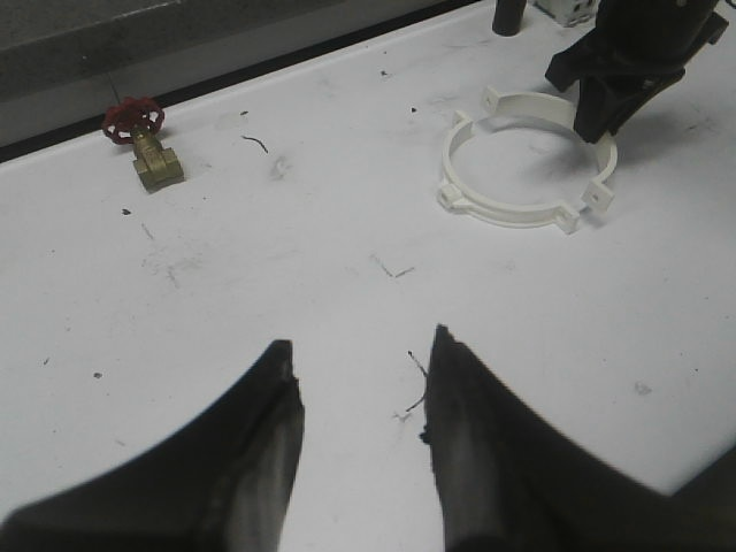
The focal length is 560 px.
Of the point at (672,460) and the point at (718,102), the camera is closer to the point at (672,460).
The direct distance between the point at (200,444) and the point at (573,297) works out to 36.3 cm.
From the camera's viewpoint, the farther of the point at (200,444) and the point at (615,105) is the point at (615,105).
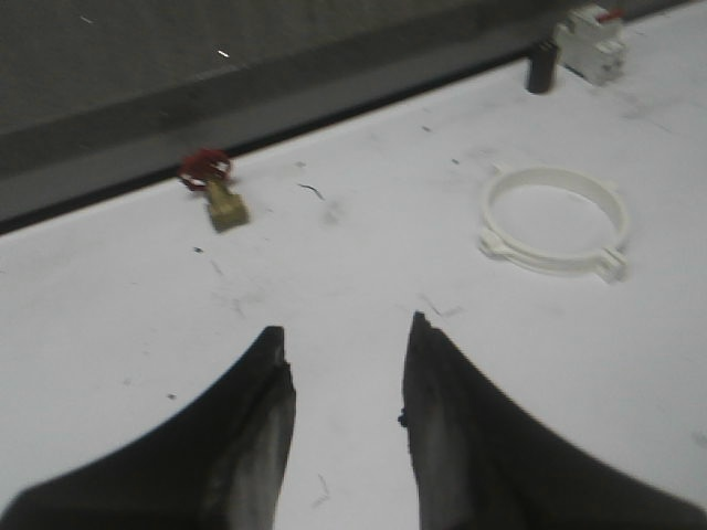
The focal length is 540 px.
Of the point at (164,395) and the point at (441,417), the camera is closer to the point at (441,417).
The direct distance between the point at (194,297) and the point at (520,114) works out to 40.4 cm.
From the camera's viewpoint, the farther of the point at (520,114) and the point at (194,297) is the point at (520,114).
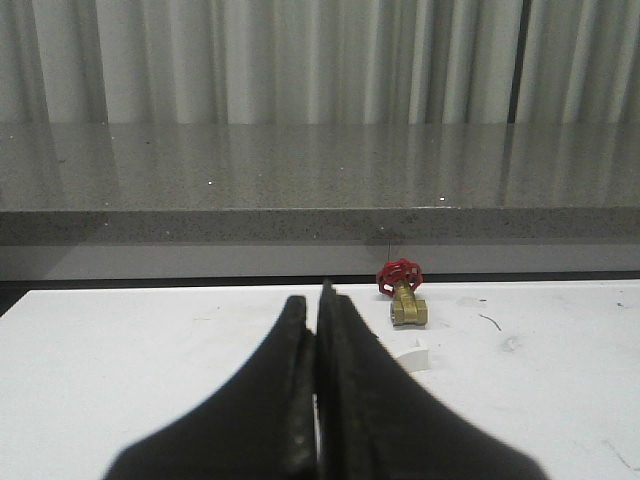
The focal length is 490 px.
Of the point at (580,365) and the point at (194,243), the camera is closer to the point at (580,365).
The direct distance between the point at (390,256) and the point at (199,207) works out to 23.3 cm.
From the camera's viewpoint, the farther of the point at (49,62) and the point at (390,256) is the point at (49,62).
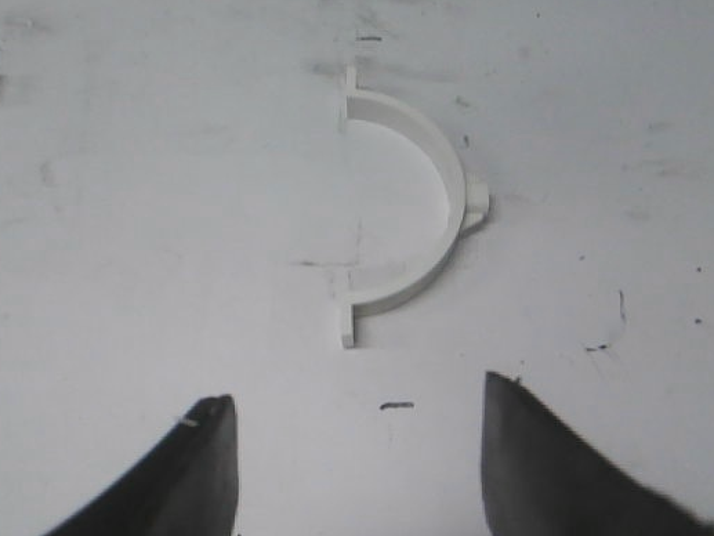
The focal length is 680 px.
Of the point at (713,337) and the point at (388,2), the camera is closer to the point at (713,337).
The direct distance between the point at (537,504) and the point at (370,53) works out to 34.5 cm.
From the camera's viewpoint, the farther of the point at (543,336) and the point at (370,53) is the point at (370,53).
